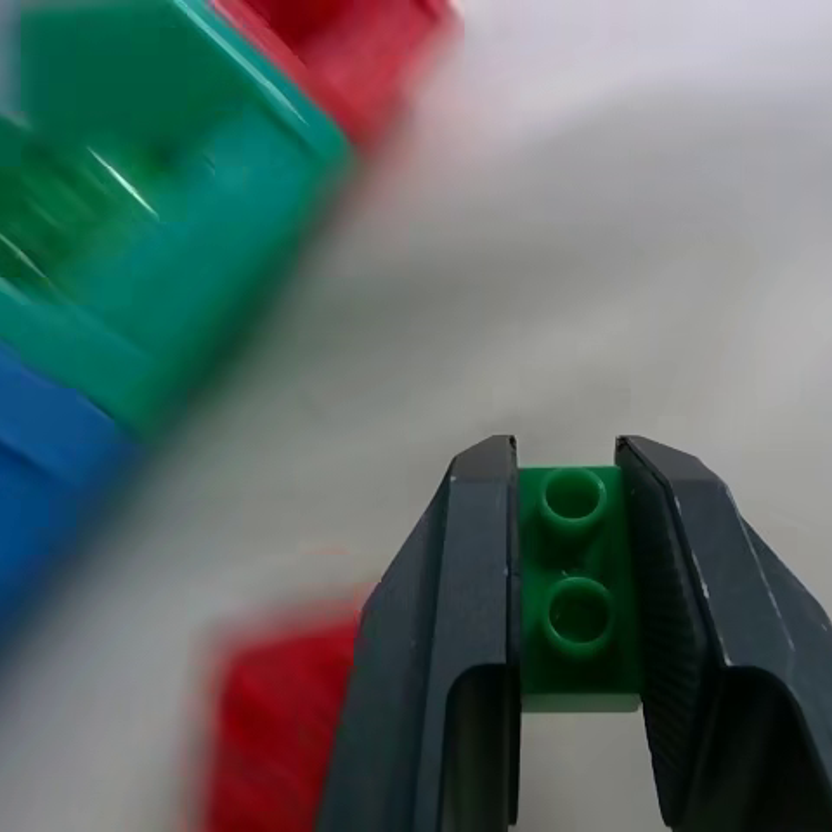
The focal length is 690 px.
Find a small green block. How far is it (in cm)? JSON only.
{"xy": [579, 650], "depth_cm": 7.4}
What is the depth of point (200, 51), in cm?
20.0
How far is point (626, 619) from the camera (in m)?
0.077
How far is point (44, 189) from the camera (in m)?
0.235
